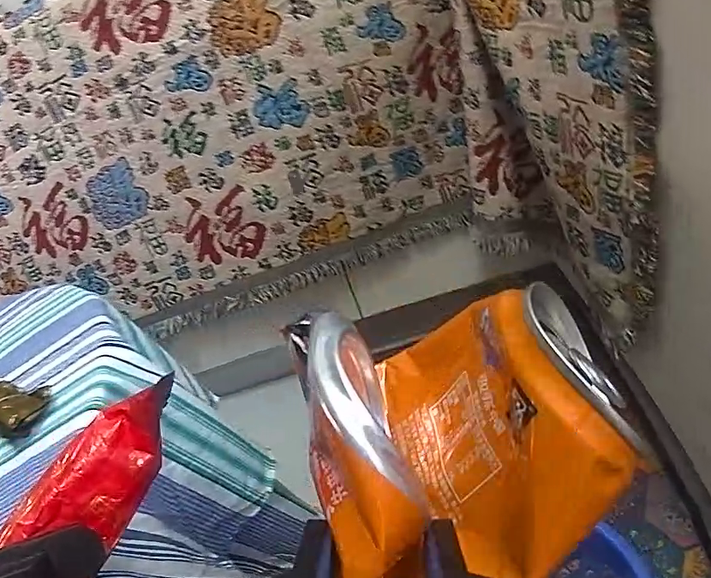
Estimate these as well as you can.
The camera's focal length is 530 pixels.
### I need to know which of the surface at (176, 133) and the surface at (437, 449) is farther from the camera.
The surface at (176, 133)

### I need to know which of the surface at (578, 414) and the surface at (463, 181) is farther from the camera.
The surface at (463, 181)

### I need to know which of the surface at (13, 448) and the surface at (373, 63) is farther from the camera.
The surface at (373, 63)

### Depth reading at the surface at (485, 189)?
67.3cm

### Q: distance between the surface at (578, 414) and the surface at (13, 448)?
35.1cm

